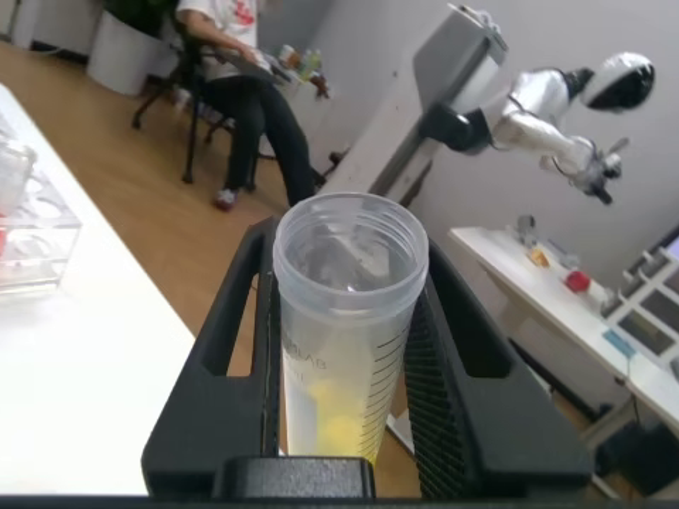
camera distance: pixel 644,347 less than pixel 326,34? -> Yep
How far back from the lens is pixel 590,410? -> Approximately 2.89 meters
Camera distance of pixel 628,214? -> Approximately 2.66 meters
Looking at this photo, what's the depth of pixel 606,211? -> Approximately 2.72 meters
